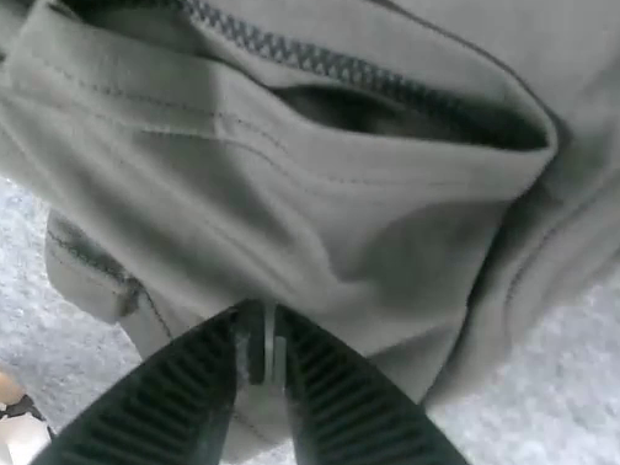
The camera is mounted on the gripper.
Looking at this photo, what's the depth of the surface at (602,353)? Around 6.3 in
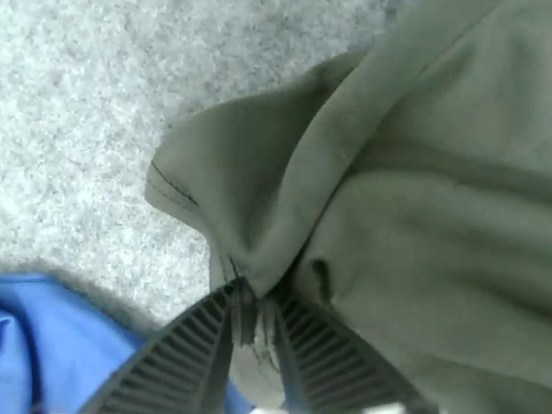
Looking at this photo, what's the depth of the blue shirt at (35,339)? Around 6.4 in
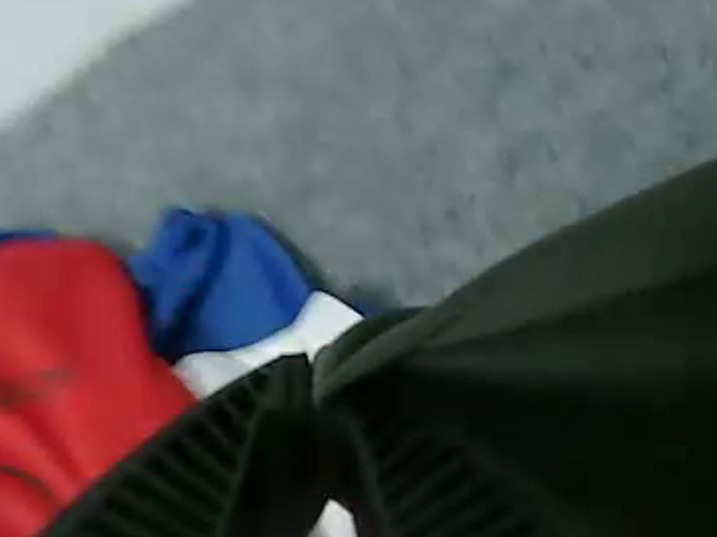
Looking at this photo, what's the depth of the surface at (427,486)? Around 4.0 in
